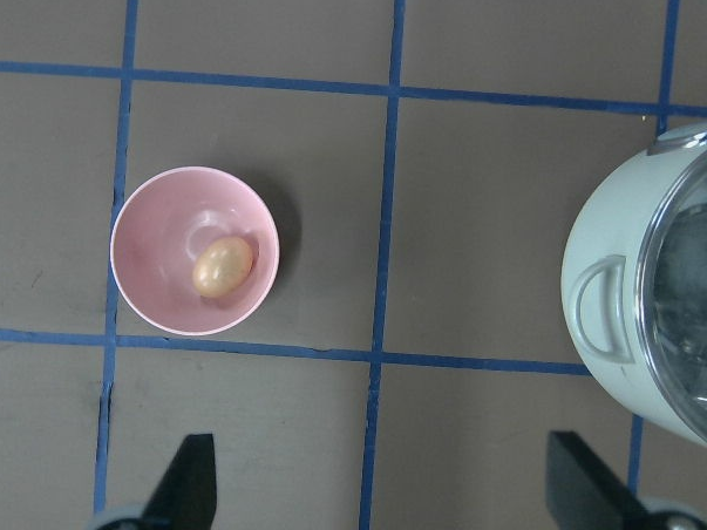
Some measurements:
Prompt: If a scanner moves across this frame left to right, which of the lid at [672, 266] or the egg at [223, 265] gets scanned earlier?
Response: The egg.

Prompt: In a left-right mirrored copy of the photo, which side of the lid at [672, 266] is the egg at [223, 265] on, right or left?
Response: Right.

